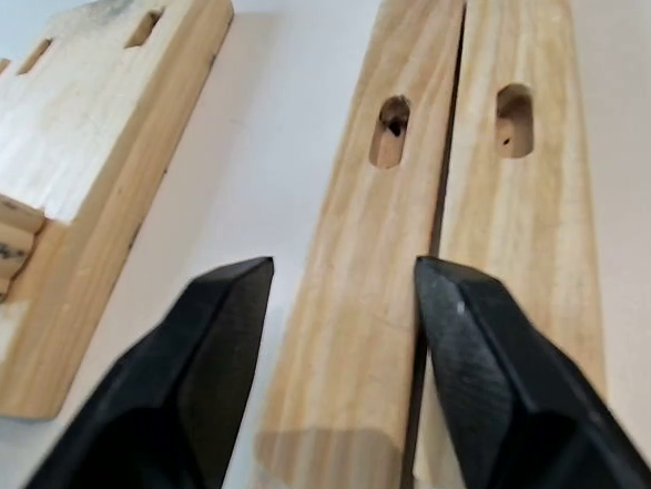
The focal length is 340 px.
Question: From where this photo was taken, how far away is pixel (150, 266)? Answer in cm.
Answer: 15 cm.

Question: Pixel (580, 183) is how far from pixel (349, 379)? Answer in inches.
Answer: 3 in.

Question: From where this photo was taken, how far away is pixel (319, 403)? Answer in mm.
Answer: 88 mm.

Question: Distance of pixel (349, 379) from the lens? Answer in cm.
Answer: 9 cm.

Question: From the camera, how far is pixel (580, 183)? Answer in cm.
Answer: 9 cm.

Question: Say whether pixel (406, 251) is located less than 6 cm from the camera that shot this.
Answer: No.

